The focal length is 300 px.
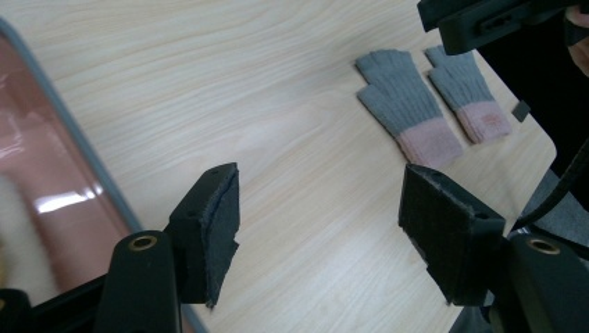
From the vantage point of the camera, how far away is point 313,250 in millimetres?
257

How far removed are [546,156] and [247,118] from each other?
44.3 cm

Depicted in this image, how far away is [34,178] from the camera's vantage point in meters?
0.201

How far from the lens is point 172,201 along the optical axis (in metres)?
0.230

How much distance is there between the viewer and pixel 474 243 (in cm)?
6.9

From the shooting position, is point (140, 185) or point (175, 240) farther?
point (140, 185)

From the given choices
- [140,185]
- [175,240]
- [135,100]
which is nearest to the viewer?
[175,240]

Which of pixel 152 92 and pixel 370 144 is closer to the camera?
pixel 152 92

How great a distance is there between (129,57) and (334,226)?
0.764ft

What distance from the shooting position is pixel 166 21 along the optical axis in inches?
11.24

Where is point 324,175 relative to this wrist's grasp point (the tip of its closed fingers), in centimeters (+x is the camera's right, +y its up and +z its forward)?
(1.9, -0.1, 17.5)

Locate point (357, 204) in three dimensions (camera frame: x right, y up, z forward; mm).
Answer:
(61, -37, 290)

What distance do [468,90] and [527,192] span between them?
0.502ft

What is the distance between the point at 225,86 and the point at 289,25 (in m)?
0.120

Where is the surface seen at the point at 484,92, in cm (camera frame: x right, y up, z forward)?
(26.4, 10.4, 41.8)

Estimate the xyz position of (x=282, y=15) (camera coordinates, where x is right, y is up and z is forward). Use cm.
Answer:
(-1.4, 17.3, 34.4)

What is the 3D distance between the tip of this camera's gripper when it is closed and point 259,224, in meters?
0.146

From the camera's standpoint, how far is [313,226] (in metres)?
0.265

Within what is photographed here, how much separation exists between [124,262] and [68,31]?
0.276 metres

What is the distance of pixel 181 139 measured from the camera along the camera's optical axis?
0.820ft

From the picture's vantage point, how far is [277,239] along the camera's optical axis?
25.0cm

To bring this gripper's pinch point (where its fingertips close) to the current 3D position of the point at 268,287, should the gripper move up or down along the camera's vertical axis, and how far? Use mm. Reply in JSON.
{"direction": "down", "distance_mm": 87}

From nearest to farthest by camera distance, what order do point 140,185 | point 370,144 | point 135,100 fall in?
1. point 140,185
2. point 135,100
3. point 370,144

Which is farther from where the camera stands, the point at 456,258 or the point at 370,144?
the point at 370,144

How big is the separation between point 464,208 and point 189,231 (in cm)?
6.5

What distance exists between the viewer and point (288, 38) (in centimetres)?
33.5

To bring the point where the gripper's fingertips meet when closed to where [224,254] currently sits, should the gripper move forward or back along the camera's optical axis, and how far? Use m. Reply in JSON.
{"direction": "back", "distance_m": 0.029}
